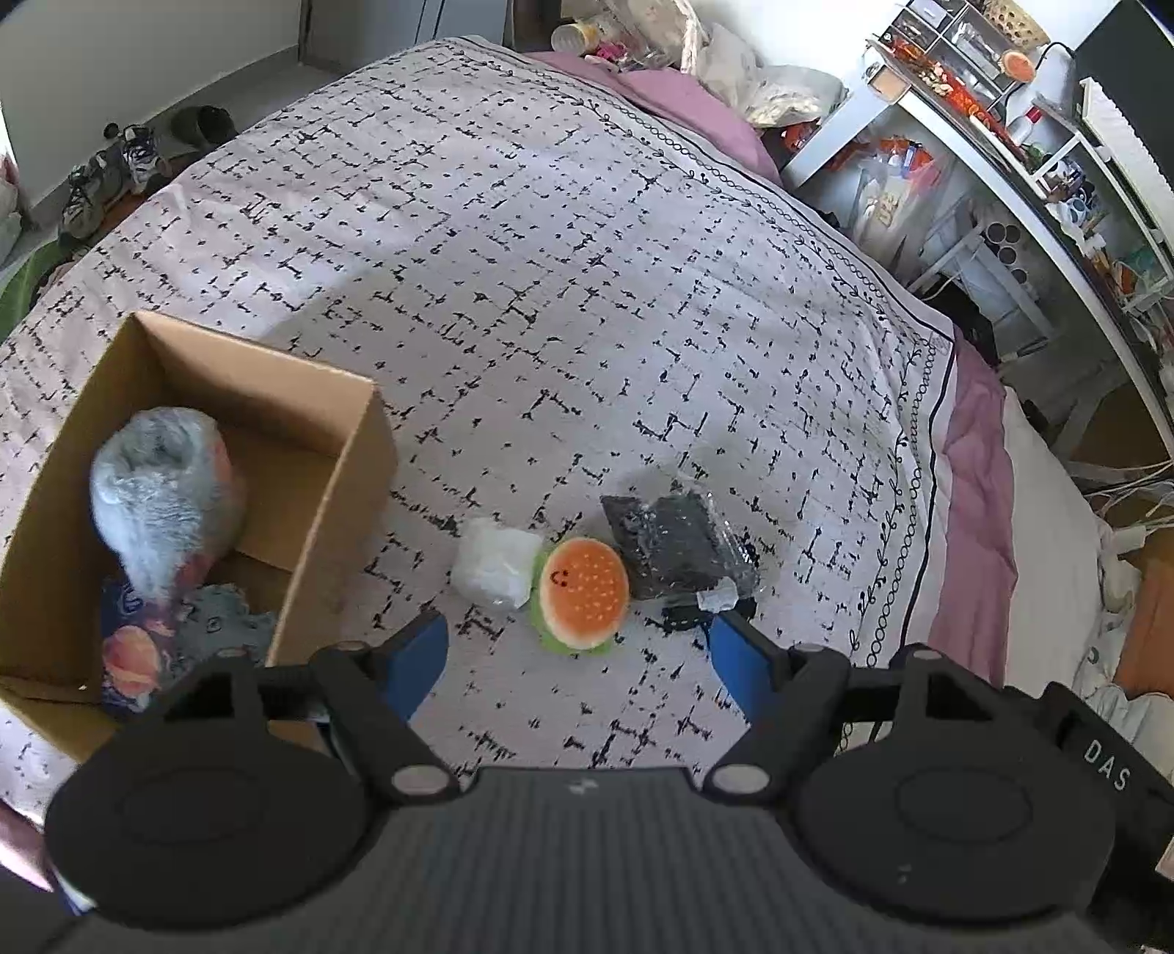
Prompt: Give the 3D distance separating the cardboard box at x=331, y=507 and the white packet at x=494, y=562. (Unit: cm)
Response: about 9.0 cm

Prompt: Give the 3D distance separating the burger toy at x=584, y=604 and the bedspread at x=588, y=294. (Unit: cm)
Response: about 23.5 cm

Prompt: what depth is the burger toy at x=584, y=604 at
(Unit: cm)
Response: about 26.2 cm

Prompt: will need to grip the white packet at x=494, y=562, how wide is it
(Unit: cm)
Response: about 4.0 cm

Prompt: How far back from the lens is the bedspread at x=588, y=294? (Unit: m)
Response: about 0.387 m

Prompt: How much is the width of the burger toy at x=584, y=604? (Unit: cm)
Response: about 4.9 cm

